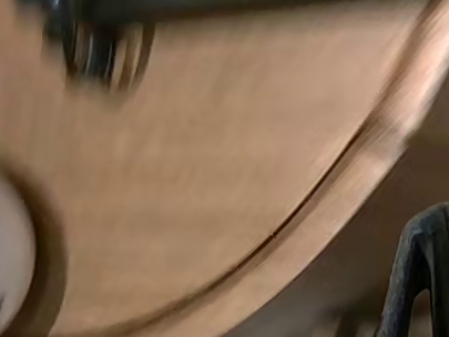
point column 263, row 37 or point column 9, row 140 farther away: Point column 9, row 140.
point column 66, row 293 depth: 30.2 cm.
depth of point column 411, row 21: 21.9 cm.
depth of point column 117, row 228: 29.0 cm.
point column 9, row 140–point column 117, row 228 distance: 6.1 cm.
